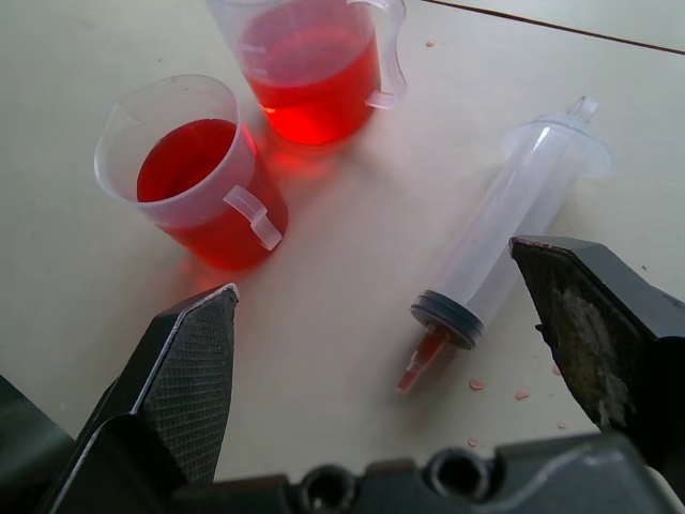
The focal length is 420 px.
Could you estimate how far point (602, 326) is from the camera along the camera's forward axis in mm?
68

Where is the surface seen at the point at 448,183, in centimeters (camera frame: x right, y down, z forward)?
(6.7, -4.4, 25.4)

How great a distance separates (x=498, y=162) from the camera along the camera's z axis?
25.2 centimetres

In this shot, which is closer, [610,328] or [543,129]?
[610,328]

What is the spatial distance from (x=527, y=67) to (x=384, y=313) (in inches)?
7.49

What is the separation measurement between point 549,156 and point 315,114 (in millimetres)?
138

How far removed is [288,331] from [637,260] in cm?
18.2

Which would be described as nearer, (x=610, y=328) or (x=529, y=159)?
(x=610, y=328)

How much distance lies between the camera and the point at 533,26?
0.29 meters

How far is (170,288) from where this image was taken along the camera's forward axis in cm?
26.9

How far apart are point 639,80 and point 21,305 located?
1.376 ft

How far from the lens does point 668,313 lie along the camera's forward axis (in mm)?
61

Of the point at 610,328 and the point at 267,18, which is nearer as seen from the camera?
the point at 610,328

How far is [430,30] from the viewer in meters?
0.31

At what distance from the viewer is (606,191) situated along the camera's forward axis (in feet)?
0.73

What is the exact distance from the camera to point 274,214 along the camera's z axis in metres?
0.25

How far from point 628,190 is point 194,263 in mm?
255

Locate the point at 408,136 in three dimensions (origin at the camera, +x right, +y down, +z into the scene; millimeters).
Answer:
(46, -78, 274)

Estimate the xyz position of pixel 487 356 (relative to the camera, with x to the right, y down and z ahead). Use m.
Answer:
(0.074, 0.049, 0.207)

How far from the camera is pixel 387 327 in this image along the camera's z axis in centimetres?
22.6
